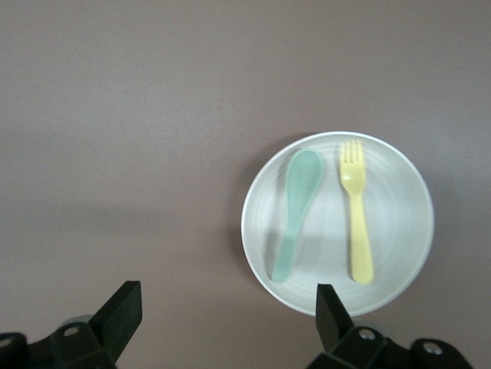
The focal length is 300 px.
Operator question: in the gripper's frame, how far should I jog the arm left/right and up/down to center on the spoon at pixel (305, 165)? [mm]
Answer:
71mm right, 72mm up
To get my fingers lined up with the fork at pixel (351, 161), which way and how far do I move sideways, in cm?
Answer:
12.2cm right
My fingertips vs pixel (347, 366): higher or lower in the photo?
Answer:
higher
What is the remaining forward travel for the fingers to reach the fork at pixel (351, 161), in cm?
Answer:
approx. 16.2cm
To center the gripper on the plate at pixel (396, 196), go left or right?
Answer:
right
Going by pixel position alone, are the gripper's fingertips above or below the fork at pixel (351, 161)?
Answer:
below
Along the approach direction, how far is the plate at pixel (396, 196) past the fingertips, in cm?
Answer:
approx. 16.6cm
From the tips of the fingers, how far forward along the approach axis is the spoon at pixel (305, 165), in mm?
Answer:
approx. 155mm
